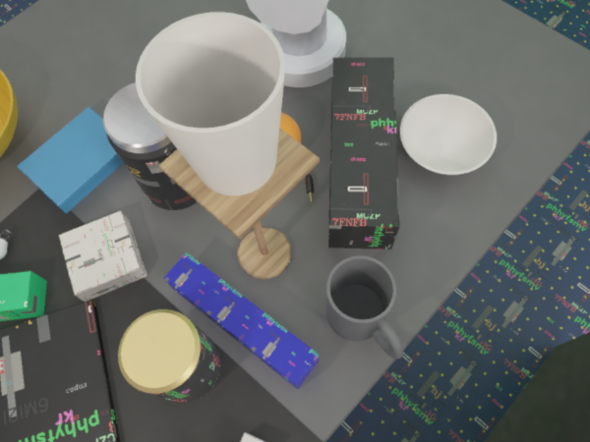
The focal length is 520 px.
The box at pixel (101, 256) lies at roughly 0.585 m from the camera.
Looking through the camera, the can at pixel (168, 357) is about 0.458 m away.
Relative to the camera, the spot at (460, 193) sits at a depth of 0.631 m.
